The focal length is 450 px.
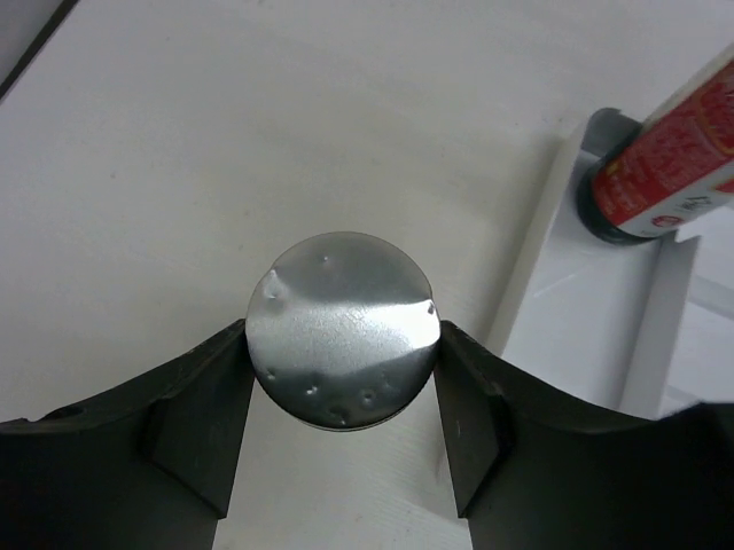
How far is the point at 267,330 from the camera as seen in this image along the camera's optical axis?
0.411 feet

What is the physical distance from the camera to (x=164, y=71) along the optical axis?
329 mm

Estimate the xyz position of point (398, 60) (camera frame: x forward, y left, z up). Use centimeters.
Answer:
(34.0, -3.0, 16.9)

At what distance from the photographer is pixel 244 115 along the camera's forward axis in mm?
323

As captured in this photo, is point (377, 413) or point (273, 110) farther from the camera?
point (273, 110)

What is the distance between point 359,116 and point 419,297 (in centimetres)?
23.4

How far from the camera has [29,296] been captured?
0.286 meters

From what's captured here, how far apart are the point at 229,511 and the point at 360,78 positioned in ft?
1.007

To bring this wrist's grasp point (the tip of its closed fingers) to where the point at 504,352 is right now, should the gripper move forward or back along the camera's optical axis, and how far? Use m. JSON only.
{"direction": "forward", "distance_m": 0.097}

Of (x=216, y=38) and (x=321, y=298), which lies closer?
(x=321, y=298)

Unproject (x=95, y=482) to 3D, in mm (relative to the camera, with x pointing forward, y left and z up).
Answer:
(61, 36, -28)

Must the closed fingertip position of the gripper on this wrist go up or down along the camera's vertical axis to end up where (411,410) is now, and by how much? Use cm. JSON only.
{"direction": "down", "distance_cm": 6.4}

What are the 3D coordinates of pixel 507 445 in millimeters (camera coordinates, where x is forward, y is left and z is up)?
(75, -25, -28)

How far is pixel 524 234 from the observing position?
0.309 meters

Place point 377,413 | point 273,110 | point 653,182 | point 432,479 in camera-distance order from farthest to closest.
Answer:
point 273,110 → point 432,479 → point 653,182 → point 377,413

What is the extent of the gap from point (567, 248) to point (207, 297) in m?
0.244

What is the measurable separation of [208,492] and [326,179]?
243 mm

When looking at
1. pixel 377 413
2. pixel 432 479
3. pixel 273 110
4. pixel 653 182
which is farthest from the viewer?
pixel 273 110

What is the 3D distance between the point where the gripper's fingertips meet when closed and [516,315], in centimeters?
13.8

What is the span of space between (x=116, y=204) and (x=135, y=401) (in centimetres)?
26.6

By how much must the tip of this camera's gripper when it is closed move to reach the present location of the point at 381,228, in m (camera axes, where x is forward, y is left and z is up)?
(0.157, -0.020, 0.053)

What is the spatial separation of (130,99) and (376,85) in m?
0.181

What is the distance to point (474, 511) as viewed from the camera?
0.319 feet

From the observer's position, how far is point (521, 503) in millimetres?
69

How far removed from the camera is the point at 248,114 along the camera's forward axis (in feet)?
1.061

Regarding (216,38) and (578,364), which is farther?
(216,38)

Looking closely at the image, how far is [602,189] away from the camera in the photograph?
276 millimetres
